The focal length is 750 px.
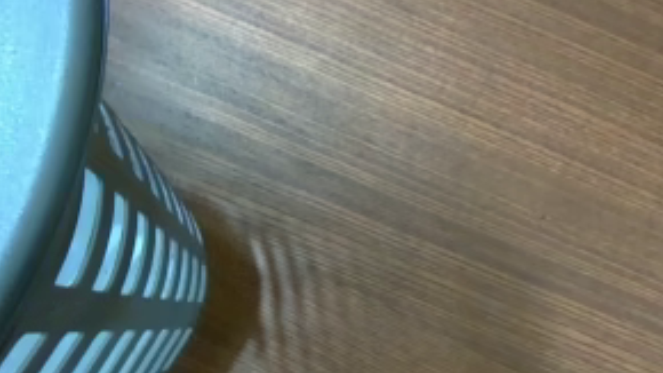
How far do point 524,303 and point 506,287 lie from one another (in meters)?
0.012

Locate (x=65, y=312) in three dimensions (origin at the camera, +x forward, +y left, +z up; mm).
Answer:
(169, 56, -27)

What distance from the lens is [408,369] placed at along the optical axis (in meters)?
0.354

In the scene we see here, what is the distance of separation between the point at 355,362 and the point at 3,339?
0.279 meters

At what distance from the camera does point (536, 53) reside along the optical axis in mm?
380

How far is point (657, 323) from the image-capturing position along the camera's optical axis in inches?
13.57

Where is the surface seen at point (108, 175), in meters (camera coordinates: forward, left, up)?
(0.174, 0.048, 0.002)

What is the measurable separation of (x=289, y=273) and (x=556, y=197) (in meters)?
0.138

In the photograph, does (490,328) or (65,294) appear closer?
(65,294)

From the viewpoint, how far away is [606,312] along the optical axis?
349 mm

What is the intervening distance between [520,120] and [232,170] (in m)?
0.148

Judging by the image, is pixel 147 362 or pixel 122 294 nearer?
pixel 122 294

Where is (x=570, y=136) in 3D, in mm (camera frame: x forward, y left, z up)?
(369, -123, 26)

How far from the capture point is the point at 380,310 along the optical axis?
361mm

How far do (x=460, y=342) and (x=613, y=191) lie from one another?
10.9cm

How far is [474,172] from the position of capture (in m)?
0.370

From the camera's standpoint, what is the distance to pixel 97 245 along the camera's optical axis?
173 mm

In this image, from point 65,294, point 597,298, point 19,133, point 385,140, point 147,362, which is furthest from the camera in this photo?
point 385,140

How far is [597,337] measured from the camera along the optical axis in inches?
13.65

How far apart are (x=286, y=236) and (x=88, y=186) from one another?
0.709 ft

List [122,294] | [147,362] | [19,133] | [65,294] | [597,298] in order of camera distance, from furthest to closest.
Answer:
[597,298] → [147,362] → [122,294] → [65,294] → [19,133]

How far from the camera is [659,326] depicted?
34.4 cm

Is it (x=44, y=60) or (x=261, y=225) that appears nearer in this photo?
(x=44, y=60)
